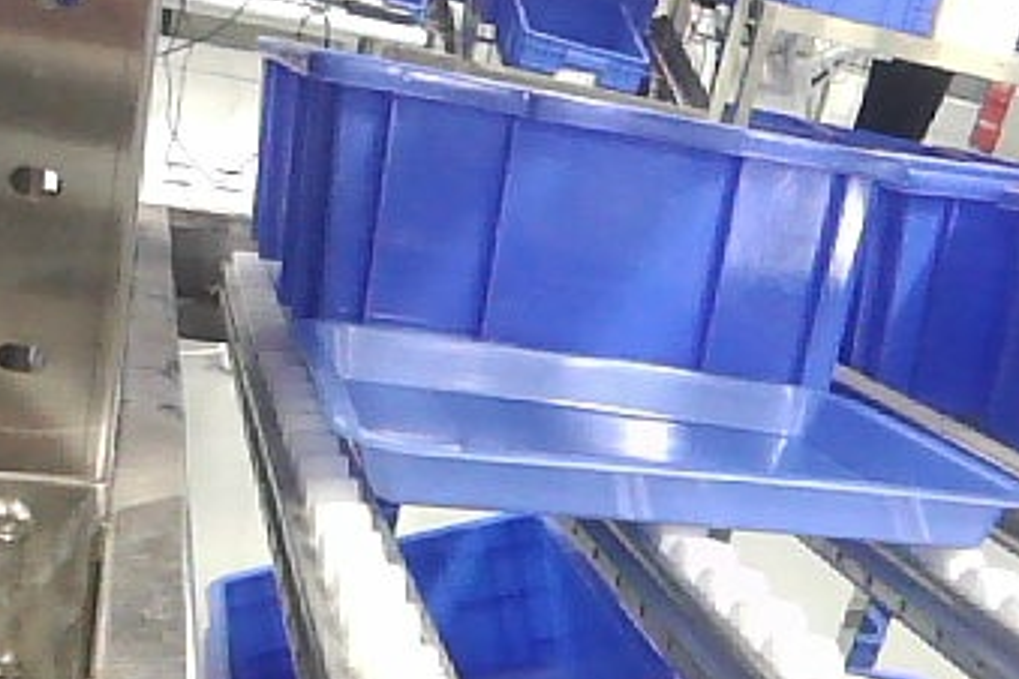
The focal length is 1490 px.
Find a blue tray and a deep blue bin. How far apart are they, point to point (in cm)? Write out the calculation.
Blue tray: at (674, 431), depth ≈ 85.8 cm
Deep blue bin: at (452, 205), depth ≈ 84.6 cm
Offset across the image ≈ 17.9 cm
Depth offset = 85.8 - 84.6 = 1.2 cm
Distance = √(offset across the image² + depth offset²) = √(17.9² + 1.2²) = 17.9 cm
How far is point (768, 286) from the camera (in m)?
0.906
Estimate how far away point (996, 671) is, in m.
0.669
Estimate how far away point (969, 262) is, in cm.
103.7
